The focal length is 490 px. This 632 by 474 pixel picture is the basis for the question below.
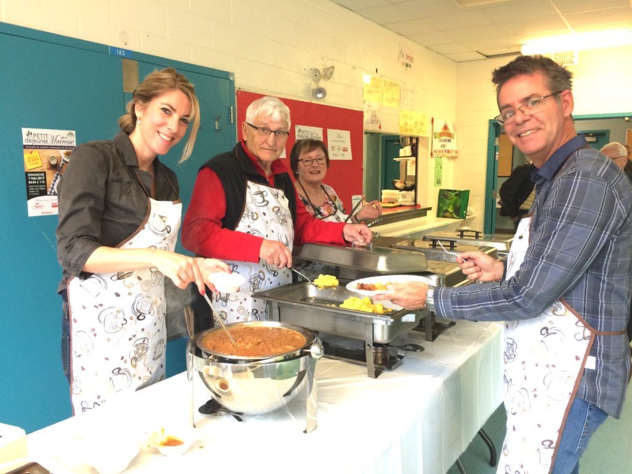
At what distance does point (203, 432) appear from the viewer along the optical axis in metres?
1.22

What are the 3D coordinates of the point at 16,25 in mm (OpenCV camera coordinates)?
(-1255, -887, 2061)

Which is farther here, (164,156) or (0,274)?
(164,156)

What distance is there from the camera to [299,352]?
3.89ft

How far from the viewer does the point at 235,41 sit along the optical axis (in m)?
3.10

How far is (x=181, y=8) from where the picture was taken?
274cm

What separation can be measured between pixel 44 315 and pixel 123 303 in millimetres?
968

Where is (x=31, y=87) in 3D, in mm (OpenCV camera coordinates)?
(-1238, -652, 2139)

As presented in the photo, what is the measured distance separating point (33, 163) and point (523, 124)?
200 centimetres

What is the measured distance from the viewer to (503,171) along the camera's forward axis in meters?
6.46

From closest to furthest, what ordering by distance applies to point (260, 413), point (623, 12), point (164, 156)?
point (260, 413), point (164, 156), point (623, 12)

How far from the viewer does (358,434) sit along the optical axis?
123 centimetres

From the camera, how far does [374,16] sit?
4355 mm

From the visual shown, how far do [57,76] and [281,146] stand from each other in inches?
42.4

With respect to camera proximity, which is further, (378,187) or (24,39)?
(378,187)

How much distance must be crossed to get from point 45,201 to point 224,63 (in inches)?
54.6

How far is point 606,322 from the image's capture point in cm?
125

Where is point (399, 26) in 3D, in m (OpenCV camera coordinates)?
(0.79, -2.00, 4.67)

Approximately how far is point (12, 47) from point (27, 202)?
2.13 ft

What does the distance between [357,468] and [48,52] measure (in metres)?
2.14

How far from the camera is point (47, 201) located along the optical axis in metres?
2.24

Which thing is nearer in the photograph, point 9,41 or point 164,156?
point 9,41

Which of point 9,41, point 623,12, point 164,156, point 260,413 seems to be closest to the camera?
point 260,413
